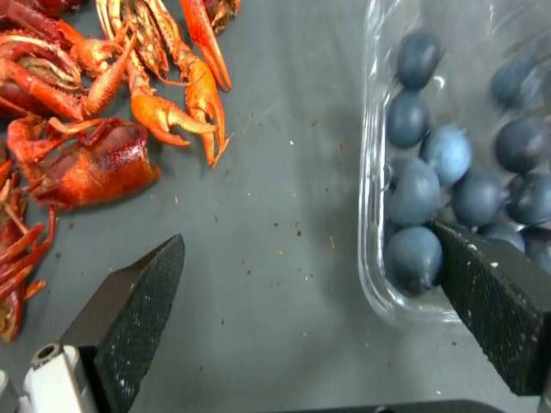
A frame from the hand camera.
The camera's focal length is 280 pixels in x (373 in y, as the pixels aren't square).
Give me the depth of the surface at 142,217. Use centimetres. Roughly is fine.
14 centimetres.

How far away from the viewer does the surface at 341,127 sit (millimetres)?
159 millimetres.

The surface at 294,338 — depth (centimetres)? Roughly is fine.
12 centimetres.

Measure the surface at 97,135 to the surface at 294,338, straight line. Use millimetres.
110 millimetres.

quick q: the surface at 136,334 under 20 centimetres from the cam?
Yep.

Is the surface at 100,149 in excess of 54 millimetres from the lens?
Yep.

